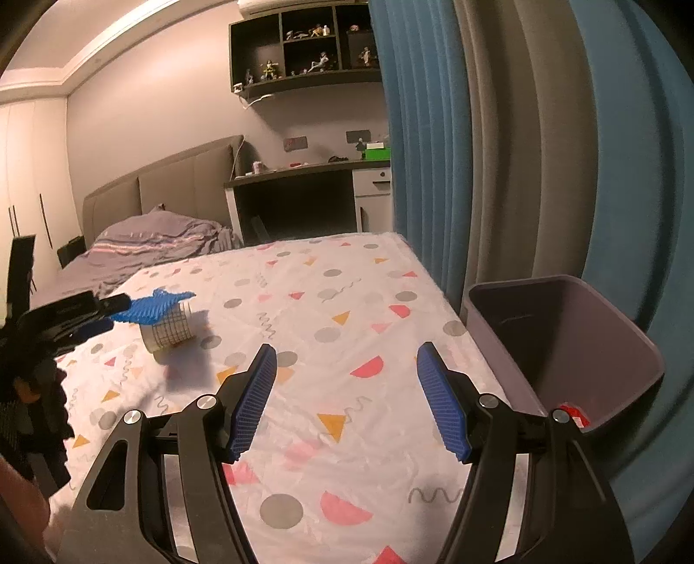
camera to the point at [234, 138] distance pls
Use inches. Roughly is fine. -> 63 in
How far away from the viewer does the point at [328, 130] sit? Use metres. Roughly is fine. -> 1.73 m
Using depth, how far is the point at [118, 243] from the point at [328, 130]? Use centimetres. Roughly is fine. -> 171 cm
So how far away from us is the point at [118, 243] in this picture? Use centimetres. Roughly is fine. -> 132 cm
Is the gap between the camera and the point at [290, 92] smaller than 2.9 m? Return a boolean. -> true
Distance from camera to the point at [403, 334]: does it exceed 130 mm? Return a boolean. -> true
